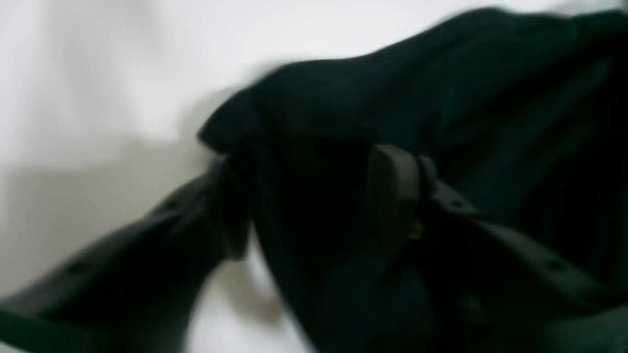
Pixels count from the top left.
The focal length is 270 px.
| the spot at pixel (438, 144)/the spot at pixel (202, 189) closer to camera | spot at pixel (202, 189) |
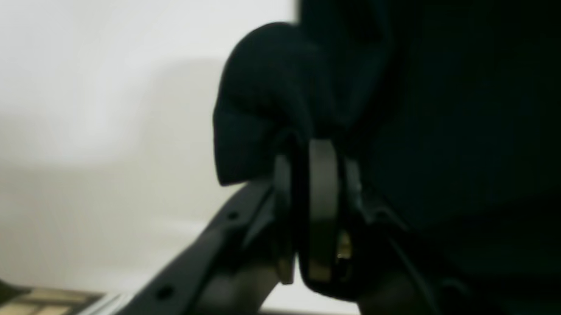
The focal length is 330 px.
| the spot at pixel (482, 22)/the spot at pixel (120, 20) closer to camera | spot at pixel (482, 22) |
